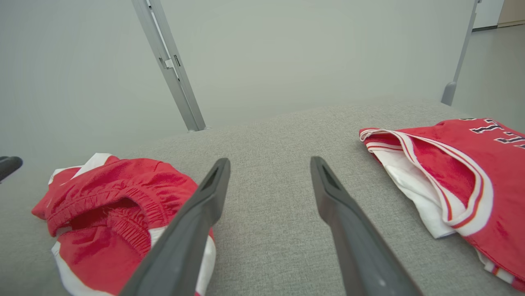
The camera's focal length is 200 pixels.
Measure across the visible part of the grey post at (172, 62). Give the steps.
Actual size: about 7.6 cm
Opposite edges: (160, 67), (181, 59)
Size in the image = sqrt((181 - 160)^2 + (67 - 59)^2) = 22 px
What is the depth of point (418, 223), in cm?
19.0
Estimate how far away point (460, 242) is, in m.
0.169
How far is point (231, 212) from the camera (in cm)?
23.4
